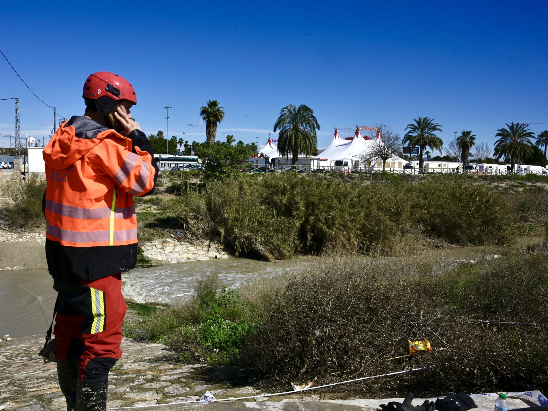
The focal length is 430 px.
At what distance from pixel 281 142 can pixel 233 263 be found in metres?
27.5

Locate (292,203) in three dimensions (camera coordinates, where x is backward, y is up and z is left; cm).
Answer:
(-2067, 10, -90)

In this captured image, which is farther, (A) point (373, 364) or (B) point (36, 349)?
(B) point (36, 349)

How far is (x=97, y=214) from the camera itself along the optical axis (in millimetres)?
2373

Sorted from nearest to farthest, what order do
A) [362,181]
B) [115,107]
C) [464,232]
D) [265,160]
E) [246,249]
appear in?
1. [115,107]
2. [246,249]
3. [464,232]
4. [362,181]
5. [265,160]

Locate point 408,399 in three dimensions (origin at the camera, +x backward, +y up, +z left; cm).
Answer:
(-293, -132, -92)

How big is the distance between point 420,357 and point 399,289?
2.44 feet

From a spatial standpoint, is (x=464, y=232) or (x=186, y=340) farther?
(x=464, y=232)

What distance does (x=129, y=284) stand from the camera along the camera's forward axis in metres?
14.7

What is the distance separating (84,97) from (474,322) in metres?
4.22

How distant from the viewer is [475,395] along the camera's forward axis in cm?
317

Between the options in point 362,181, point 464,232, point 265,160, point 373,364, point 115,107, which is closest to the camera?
point 115,107

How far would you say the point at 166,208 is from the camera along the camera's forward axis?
2130 centimetres

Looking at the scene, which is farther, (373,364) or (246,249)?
(246,249)

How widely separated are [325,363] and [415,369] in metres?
0.74

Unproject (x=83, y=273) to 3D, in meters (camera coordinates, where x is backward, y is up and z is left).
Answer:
(-2.30, -0.37, 1.04)

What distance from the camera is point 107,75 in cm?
263

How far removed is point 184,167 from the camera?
32204 millimetres

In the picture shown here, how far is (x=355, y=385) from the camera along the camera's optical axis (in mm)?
3564

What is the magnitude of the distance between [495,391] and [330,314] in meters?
1.38

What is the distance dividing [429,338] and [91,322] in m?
2.93

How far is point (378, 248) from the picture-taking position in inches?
690

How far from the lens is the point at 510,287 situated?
18.6 feet
